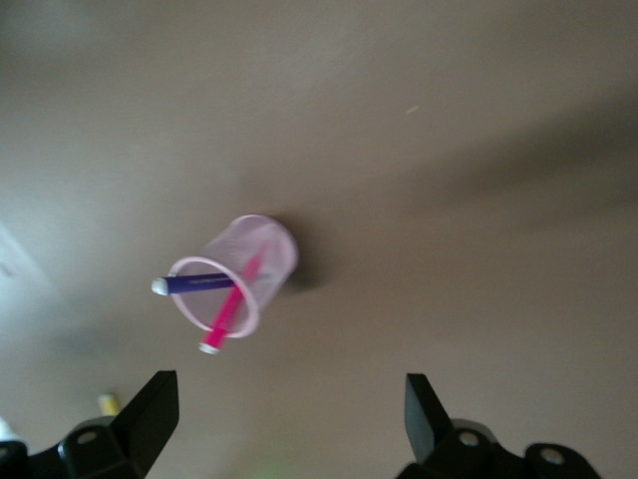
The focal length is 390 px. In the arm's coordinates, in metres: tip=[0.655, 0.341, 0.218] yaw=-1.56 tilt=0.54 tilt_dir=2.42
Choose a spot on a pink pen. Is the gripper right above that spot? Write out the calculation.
Pink pen: at (222, 323)
Going straight down, the gripper lands at: (395, 198)
Gap right in the picture ≈ -0.129 m
Gap up in the picture ≈ -0.103 m
Picture right, in the arm's axes = (cos(yaw), sin(yaw)) = (cos(-1.56), sin(-1.56)) = (0.011, -1.000)
Picture up, in the arm's axes = (-sin(yaw), cos(yaw)) = (1.000, 0.011)
Move = gap right × picture right + gap up × picture up = -0.129 × (0.011, -1.000) + (-0.103) × (1.000, 0.011) = (-0.104, 0.128) m
Target = tip + move = (0.655, 0.341) + (-0.104, 0.128) = (0.551, 0.469) m
Distance to move = √((-0.104)² + 0.128²) = 0.165 m
Lined up (within 0.02 m)? 0.165 ≥ 0.02, so no
